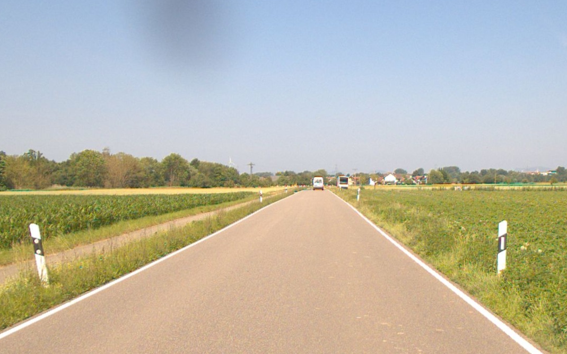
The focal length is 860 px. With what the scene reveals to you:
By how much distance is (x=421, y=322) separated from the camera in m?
9.39

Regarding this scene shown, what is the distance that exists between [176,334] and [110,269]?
653 centimetres

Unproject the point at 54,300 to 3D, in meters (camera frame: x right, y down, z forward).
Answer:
(-3.15, 1.63, 12.00)

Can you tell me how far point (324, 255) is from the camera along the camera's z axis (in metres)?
18.4

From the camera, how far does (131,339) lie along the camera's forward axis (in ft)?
29.2

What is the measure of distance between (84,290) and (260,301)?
138 inches

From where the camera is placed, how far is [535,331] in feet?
29.1

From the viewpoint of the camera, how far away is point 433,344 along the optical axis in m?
8.24

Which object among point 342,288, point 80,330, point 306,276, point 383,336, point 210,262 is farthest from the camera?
point 210,262

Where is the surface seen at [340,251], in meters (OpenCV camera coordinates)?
(1.29, 1.61, 19.18)

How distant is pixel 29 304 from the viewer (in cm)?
1140

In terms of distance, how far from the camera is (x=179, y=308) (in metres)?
11.0

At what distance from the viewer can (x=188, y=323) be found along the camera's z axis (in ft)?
32.0

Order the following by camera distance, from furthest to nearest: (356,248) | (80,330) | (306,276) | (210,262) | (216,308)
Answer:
(356,248) → (210,262) → (306,276) → (216,308) → (80,330)

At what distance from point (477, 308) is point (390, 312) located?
1.17 m

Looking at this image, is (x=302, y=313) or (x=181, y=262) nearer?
(x=302, y=313)

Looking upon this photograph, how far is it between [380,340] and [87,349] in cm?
284

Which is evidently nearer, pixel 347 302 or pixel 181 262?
pixel 347 302

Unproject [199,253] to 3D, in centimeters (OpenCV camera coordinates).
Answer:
(-194, 169, 2011)

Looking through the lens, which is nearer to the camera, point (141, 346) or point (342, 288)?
point (141, 346)

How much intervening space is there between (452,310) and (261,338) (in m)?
3.08

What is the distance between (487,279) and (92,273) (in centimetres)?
636

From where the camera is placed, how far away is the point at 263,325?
9298 millimetres
